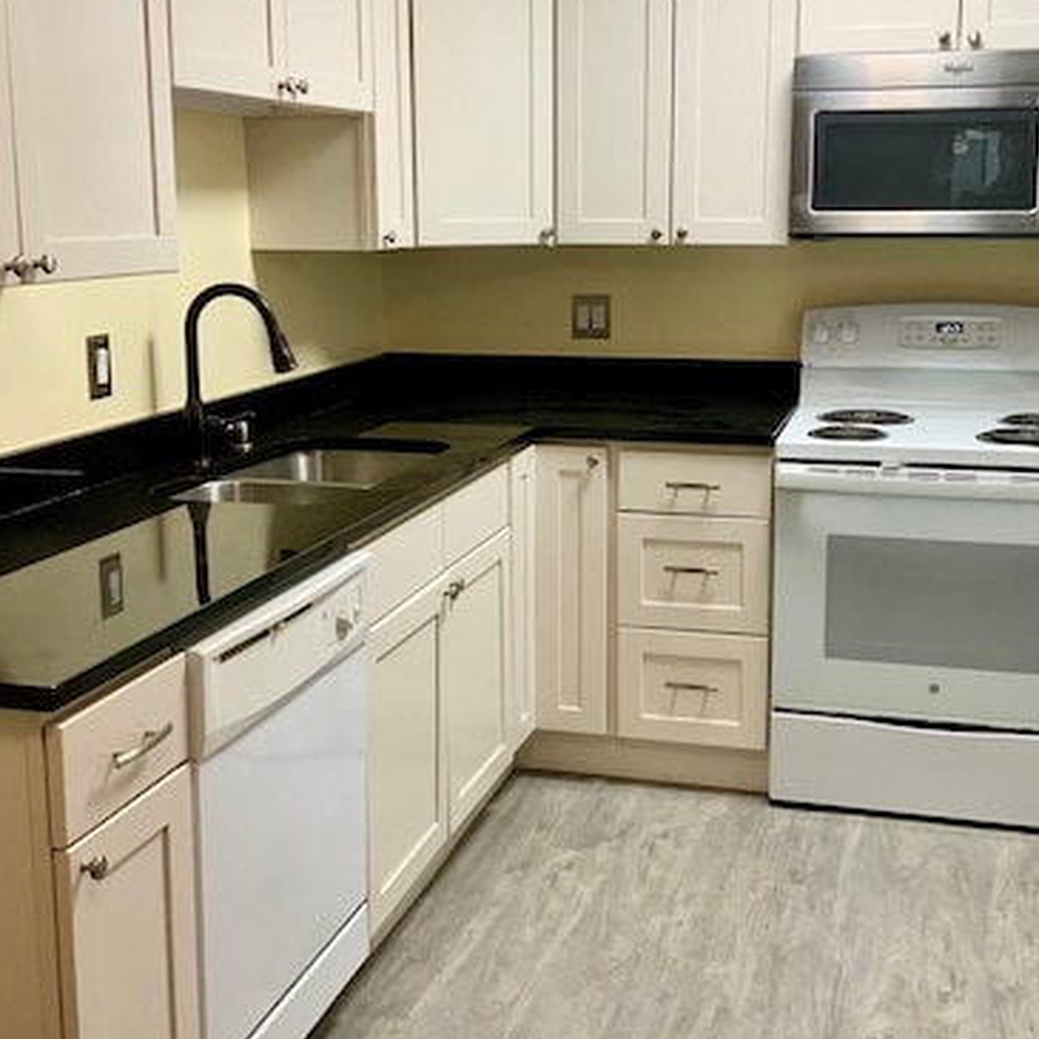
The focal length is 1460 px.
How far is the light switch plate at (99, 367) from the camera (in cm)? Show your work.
Edge pixels: (97, 334), (101, 399)
Actual size ≈ 12.2 cm
Size in pixels = sqrt((101 - 97)^2 + (399 - 334)^2) = 65 px
Distance = focal length * actual size / size in pixels = 1460 * 12.2 / 65 = 274.0 cm
